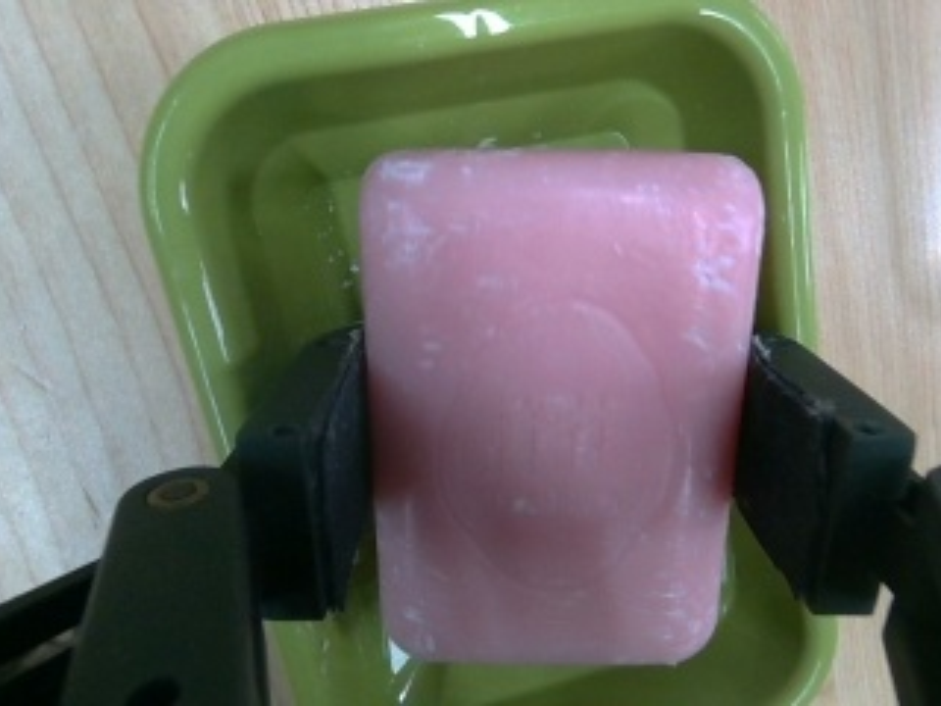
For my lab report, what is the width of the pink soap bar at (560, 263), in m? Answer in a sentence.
To fit around the pink soap bar at (560, 263), the fingers should spread 0.044 metres.
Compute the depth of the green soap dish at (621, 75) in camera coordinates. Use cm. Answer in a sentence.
The estimated depth of the green soap dish at (621, 75) from the camera is 10.2 centimetres.
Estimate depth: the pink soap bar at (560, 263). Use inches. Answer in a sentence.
The pink soap bar at (560, 263) lies at roughly 2.8 inches from the camera.
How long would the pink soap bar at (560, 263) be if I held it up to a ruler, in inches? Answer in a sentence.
At full length, the pink soap bar at (560, 263) measures close to 2.5 inches.
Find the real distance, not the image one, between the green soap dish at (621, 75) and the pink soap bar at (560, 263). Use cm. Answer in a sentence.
Going straight from the green soap dish at (621, 75) to the pink soap bar at (560, 263) covers 4.8 centimetres.
